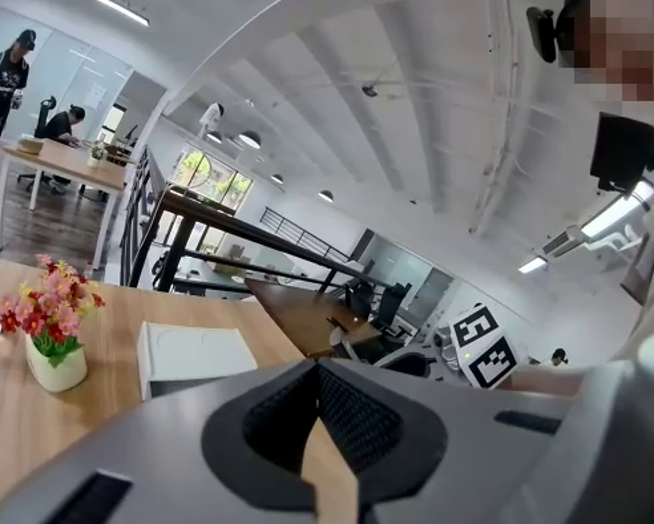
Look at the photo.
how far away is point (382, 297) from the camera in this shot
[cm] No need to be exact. 261 cm
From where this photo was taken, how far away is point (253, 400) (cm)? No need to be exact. 6 cm
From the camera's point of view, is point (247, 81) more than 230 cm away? Yes
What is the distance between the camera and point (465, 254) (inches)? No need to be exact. 193 in
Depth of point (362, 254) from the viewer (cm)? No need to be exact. 625 cm
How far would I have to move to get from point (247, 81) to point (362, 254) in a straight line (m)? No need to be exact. 5.50 m
